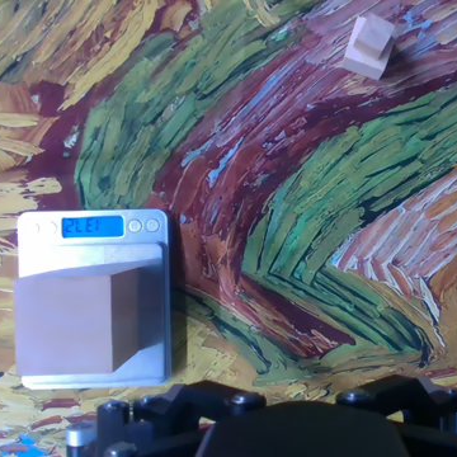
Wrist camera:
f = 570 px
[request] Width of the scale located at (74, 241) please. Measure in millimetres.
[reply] 99 millimetres.
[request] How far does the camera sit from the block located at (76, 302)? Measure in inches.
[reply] 13.4 inches.
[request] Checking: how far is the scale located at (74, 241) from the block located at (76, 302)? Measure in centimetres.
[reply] 7.7 centimetres.
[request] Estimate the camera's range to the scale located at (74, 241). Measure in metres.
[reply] 0.404 metres.
